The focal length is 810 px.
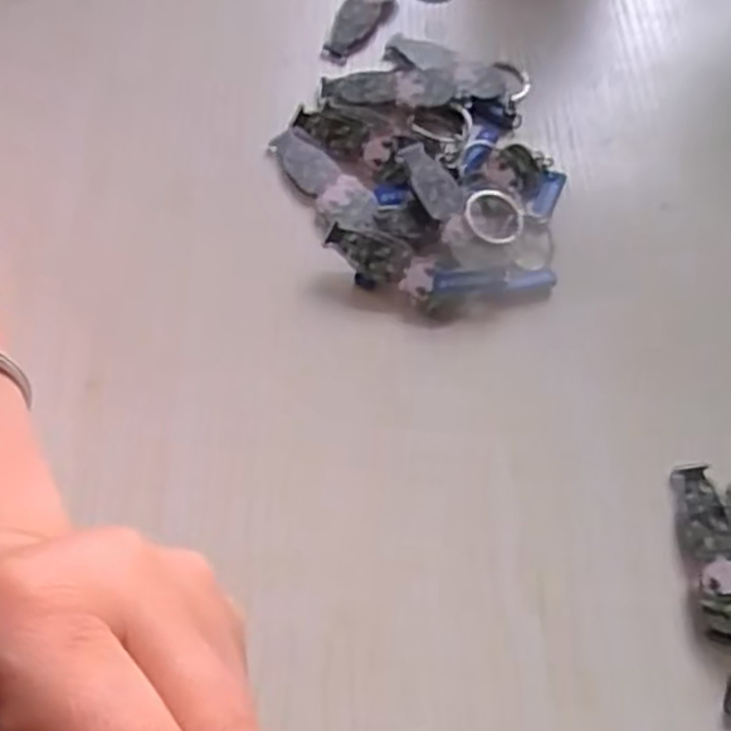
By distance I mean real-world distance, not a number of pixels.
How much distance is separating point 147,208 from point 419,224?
4.37 inches

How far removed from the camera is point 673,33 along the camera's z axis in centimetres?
41.9

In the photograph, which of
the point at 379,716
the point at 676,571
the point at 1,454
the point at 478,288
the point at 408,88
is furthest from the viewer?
the point at 408,88

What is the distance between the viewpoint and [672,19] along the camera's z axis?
1.382 feet

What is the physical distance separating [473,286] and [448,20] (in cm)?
16.1

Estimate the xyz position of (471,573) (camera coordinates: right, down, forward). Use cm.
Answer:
(3.5, 7.0, 27.3)

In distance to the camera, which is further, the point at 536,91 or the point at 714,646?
the point at 536,91

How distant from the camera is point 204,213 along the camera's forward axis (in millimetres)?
330

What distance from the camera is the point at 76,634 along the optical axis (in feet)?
0.421

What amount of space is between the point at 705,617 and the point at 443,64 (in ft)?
0.828

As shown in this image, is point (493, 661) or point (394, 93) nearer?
point (493, 661)

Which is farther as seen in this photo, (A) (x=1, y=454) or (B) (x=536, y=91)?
(B) (x=536, y=91)

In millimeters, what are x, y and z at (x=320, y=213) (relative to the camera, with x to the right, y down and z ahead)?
(-19, -63, 337)

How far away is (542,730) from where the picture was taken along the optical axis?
252 millimetres

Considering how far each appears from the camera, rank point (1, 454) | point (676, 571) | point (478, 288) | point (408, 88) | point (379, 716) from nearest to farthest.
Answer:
point (1, 454) < point (379, 716) < point (676, 571) < point (478, 288) < point (408, 88)

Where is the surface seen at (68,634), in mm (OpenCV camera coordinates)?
(-49, 44, 128)

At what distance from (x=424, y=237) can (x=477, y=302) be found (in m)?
0.034

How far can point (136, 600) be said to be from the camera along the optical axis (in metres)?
0.140

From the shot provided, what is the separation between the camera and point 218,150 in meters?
0.349

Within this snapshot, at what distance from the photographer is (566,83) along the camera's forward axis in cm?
39.2

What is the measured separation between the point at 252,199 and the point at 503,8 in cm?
17.5

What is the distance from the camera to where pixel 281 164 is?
0.347 meters

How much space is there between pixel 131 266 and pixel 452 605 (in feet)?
0.576
